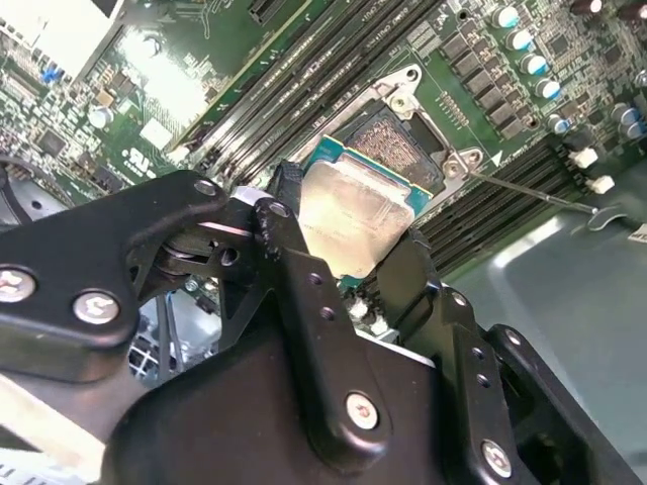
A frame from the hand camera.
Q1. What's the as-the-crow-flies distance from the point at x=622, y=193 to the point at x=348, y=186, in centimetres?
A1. About 16.8 cm.

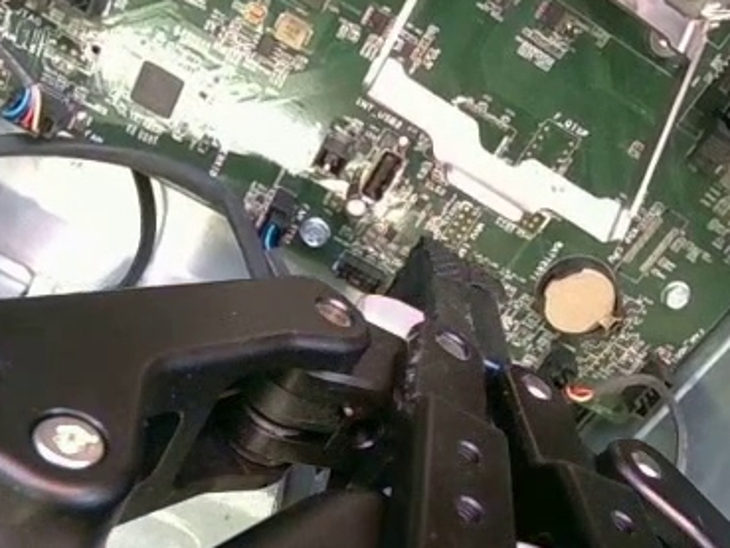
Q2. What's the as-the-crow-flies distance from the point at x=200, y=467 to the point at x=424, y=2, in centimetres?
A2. About 12.8 cm.

